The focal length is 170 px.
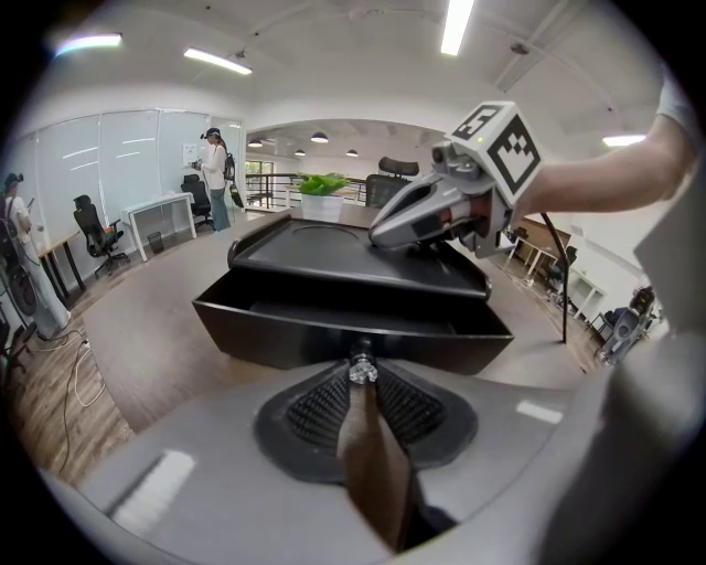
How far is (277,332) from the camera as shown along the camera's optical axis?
0.355 ft

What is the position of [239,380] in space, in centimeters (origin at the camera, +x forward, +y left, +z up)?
(10.1, 9.0, -7.7)

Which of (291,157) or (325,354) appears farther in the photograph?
(291,157)

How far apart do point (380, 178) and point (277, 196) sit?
3375 millimetres

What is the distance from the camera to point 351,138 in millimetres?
3561

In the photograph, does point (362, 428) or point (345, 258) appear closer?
point (362, 428)

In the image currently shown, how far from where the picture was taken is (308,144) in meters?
3.734

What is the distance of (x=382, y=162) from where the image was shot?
125.4cm

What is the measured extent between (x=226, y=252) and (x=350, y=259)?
10.63 inches

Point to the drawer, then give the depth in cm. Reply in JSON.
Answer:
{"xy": [342, 331], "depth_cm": 10.6}

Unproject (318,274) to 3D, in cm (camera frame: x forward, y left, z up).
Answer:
(12.5, 2.9, 0.5)

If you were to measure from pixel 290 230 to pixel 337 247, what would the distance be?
7.4 cm

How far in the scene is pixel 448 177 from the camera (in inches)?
5.86

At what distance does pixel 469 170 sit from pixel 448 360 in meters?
0.168

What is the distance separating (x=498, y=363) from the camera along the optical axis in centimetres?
14.2

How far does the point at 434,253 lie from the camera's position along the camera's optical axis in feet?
0.657

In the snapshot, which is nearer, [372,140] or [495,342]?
[495,342]

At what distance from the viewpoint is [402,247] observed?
19.9 centimetres
